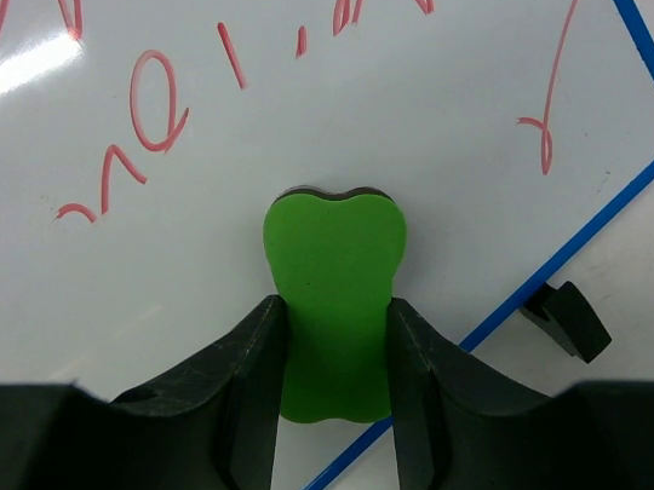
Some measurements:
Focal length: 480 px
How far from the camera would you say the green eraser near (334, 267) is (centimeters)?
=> Roughly 13.6 cm from the viewpoint.
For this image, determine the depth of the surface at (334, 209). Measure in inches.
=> The depth is 5.2 in.
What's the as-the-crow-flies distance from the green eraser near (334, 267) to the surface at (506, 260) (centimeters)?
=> 5.9 cm
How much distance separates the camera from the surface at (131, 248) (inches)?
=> Estimated at 5.8 in.
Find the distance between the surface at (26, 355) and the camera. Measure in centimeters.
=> About 15.9 cm from the camera.
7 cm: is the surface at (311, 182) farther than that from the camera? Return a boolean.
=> true
